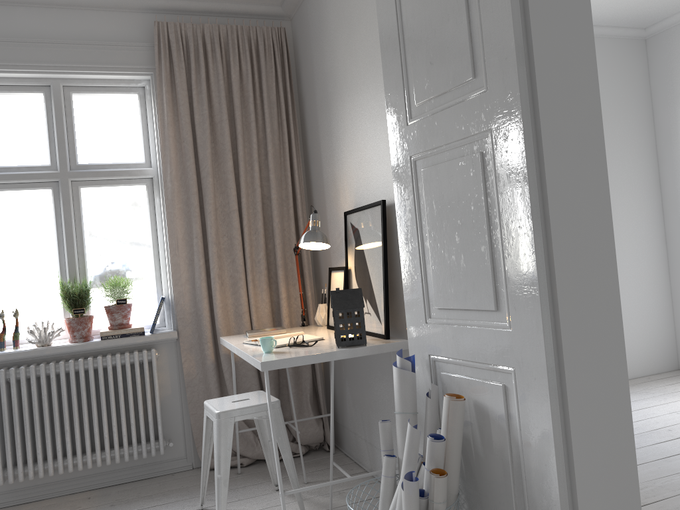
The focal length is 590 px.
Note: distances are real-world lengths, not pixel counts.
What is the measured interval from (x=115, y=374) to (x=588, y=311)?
2672 millimetres

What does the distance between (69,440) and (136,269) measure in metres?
1.02

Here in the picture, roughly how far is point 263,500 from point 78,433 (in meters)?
1.10

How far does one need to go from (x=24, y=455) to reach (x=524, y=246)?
114 inches

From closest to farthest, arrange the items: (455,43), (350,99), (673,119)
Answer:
(455,43) < (350,99) < (673,119)

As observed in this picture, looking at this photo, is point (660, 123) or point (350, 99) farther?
point (660, 123)

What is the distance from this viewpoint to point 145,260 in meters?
3.58

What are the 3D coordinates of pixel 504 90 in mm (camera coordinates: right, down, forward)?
(476, -470, 1705)

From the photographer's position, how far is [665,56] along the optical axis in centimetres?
471

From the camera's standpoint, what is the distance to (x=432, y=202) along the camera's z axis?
2.03 metres

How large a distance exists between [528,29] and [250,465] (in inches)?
110

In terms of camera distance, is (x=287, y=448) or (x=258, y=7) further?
(x=258, y=7)

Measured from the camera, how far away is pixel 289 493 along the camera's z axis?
7.60 feet

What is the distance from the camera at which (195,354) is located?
346 cm

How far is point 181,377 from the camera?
348 cm

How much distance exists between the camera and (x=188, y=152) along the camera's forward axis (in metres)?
3.44

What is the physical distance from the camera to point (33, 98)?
3.41 m

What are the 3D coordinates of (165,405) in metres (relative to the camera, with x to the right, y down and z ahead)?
(-1.03, 0.90, 3.46)

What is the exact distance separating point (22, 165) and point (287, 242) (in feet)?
5.20

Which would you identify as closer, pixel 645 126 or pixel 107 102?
pixel 107 102

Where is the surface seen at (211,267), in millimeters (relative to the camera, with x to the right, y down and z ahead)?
(-748, 83, 3426)

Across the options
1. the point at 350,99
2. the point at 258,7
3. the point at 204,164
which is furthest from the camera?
the point at 258,7

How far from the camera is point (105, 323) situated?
349 cm
